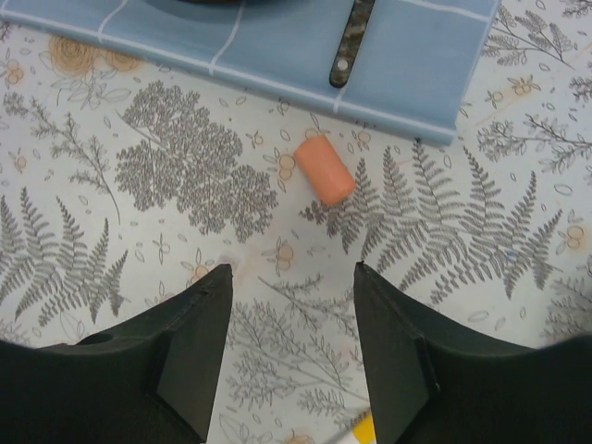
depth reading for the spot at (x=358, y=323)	13.4 cm.
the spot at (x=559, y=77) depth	21.4 cm.
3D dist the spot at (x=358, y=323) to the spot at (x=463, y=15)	20.1 cm.
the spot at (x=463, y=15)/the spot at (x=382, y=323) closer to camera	The spot at (x=382, y=323).
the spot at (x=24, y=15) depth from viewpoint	25.2 cm.
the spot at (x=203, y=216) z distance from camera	25.1 cm.
